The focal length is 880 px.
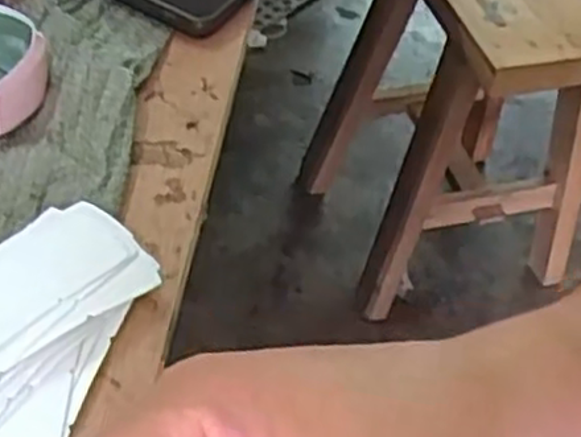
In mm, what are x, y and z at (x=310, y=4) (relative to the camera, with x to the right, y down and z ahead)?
(38, -398, 1638)

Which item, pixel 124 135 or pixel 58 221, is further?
pixel 124 135

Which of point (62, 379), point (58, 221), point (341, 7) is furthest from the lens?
point (341, 7)

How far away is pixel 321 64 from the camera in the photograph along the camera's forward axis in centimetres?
155.4

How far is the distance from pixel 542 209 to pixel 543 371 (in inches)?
37.71

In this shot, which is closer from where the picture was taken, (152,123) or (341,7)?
(152,123)

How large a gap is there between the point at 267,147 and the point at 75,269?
104.4cm

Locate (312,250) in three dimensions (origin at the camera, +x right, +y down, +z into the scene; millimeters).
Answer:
(31, 46, 1265)

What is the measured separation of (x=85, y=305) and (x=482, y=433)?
0.157m

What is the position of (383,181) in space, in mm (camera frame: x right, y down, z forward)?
(140, -55, 1324)

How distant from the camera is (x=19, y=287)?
0.306 meters

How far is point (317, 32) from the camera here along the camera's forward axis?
1.610 meters

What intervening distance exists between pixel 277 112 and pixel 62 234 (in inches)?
43.60

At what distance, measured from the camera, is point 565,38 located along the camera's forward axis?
895 mm

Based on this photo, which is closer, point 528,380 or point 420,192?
point 528,380

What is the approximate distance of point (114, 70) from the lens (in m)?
0.388

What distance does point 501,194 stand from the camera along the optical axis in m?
1.103

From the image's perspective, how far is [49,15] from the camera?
0.415 meters

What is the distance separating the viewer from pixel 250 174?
1.318 metres

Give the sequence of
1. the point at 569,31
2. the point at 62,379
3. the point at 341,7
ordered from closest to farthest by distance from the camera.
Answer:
the point at 62,379 < the point at 569,31 < the point at 341,7

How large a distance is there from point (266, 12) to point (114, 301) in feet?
4.353

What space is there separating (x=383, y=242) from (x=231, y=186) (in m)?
0.284

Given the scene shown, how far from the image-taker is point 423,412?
190mm
